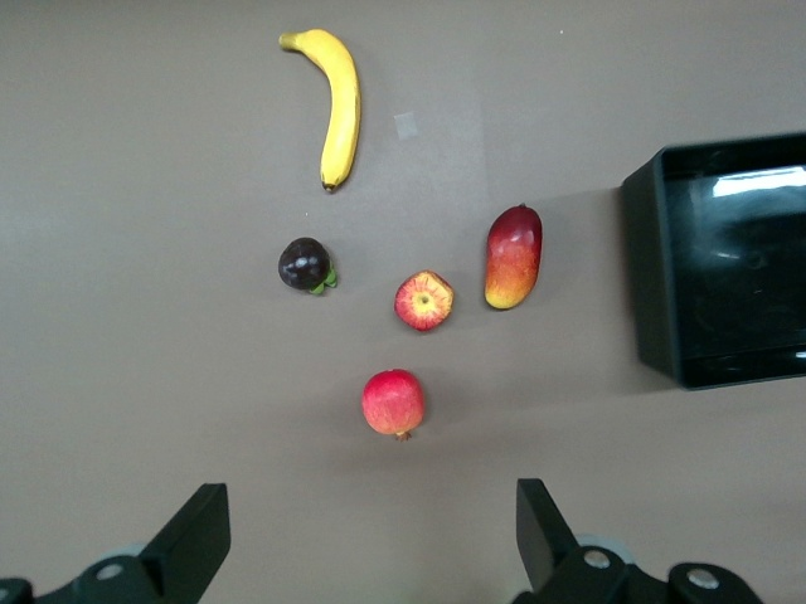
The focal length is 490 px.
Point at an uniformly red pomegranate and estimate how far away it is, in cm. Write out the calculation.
Pixel: (393, 402)
Opposite edges: (392, 369), (392, 434)
Apparent span = 434 - 369 = 65 px
Physical span ≈ 7.7 cm
Depth = focal length * physical span / apparent span = 490 * 7.7 / 65 = 58.0 cm
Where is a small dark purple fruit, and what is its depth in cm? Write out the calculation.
Pixel: (306, 267)
Opposite edges: (292, 241), (318, 293)
Apparent span = sqrt((318 - 292)^2 + (293 - 241)^2) = 58 px
Physical span ≈ 6.9 cm
Depth = focal length * physical span / apparent span = 490 * 6.9 / 58 = 58.3 cm
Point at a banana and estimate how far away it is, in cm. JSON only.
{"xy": [325, 50], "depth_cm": 56.2}
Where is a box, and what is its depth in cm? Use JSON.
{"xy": [714, 210], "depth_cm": 59.4}
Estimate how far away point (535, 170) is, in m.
0.60
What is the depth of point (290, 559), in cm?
65.8
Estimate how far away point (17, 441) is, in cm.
65.1
